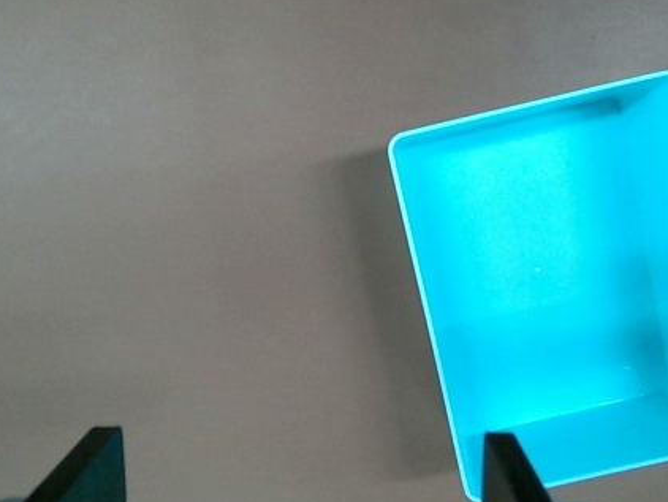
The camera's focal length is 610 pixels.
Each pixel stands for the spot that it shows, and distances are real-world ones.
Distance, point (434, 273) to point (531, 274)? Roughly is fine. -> Approximately 9 cm
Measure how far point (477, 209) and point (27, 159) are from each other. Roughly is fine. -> Approximately 43 cm
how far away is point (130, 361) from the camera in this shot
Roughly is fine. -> Approximately 62 cm
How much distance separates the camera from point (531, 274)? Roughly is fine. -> Approximately 59 cm
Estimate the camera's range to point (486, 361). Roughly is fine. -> Approximately 61 cm
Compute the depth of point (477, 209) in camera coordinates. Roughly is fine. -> Approximately 58 cm
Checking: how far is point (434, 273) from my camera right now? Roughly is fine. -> Approximately 59 cm
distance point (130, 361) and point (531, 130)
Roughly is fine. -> Approximately 45 cm
